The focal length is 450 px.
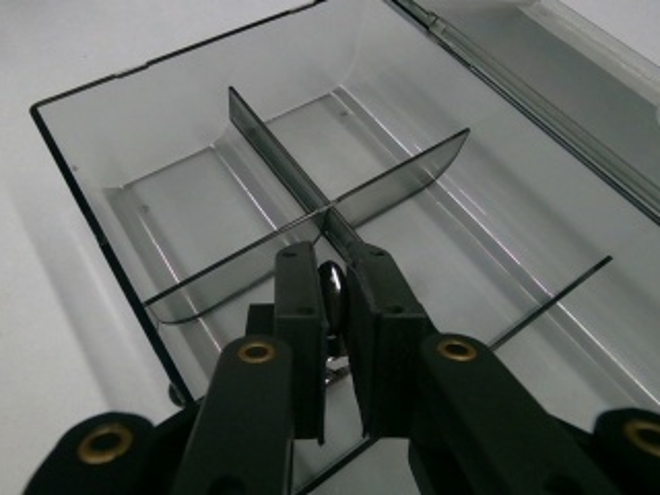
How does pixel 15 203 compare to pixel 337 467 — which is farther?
pixel 15 203

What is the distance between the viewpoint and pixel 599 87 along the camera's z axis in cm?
21.5

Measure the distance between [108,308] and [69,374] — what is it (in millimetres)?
22

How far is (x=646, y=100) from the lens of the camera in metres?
0.21

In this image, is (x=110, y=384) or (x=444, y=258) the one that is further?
(x=444, y=258)

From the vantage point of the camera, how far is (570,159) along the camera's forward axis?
0.14 m

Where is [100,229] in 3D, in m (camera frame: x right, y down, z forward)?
(-0.045, -0.003, 0.083)

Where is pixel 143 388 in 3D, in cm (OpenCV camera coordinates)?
(-5.5, 4.1, 12.7)

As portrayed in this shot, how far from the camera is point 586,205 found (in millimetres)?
176

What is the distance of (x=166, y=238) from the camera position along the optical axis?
149 millimetres

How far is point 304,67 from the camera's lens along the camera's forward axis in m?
0.17

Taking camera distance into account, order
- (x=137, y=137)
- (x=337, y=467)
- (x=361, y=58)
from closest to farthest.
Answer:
(x=337, y=467), (x=137, y=137), (x=361, y=58)

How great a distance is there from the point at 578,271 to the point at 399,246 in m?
0.06

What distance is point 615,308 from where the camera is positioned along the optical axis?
158 millimetres

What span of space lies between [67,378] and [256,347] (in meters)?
0.09

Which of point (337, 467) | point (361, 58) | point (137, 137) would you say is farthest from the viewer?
point (361, 58)

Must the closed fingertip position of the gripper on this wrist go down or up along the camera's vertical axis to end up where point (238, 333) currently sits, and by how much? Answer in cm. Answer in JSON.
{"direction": "down", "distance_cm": 2.0}

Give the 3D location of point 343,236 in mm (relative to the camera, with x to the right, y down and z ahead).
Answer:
(4, -3, 139)

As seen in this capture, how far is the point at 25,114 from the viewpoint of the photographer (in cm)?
17.1

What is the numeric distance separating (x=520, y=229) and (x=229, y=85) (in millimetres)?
115

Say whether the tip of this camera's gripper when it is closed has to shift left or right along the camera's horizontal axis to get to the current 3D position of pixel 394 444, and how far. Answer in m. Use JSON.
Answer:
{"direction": "right", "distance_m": 0.019}

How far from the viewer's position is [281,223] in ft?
0.52

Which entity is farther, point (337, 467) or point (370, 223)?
point (370, 223)

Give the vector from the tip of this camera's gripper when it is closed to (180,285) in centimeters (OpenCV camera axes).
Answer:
(-3.8, 0.4, 0.2)

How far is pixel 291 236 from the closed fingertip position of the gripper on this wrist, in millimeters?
25

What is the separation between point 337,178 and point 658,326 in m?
0.12

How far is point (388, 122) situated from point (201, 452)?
0.16 metres
